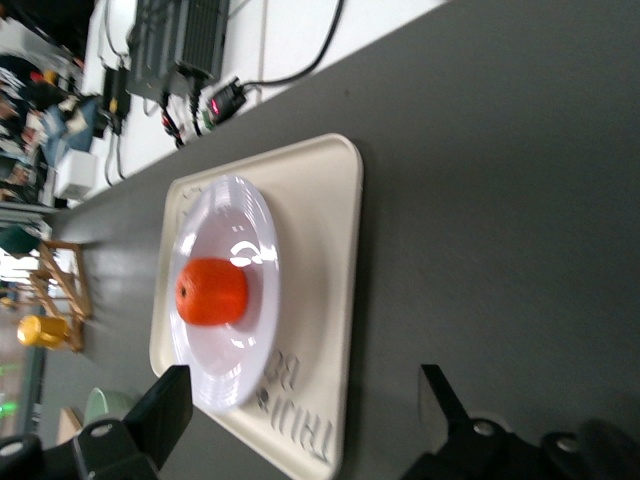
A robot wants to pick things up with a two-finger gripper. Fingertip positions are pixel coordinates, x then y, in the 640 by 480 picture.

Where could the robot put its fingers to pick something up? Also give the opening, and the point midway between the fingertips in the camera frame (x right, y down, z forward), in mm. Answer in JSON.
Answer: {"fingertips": [[251, 239], [292, 175]], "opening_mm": 81, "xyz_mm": [-49, -30, 364]}

